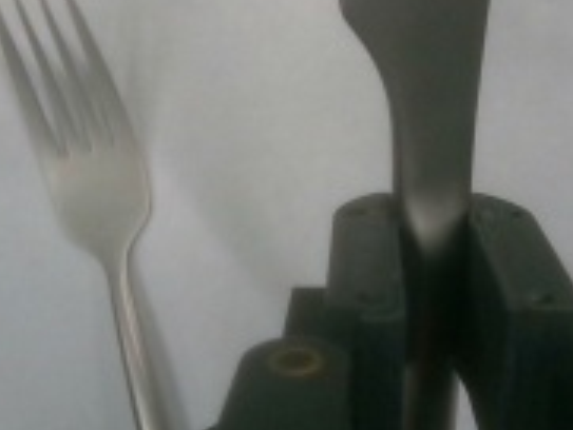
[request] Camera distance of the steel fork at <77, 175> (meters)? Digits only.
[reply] 0.18
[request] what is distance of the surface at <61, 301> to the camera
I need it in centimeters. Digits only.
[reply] 18
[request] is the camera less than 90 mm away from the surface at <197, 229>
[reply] No.
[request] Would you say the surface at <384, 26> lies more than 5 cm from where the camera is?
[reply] Yes.
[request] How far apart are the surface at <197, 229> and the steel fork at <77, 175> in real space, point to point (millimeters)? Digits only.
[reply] 33
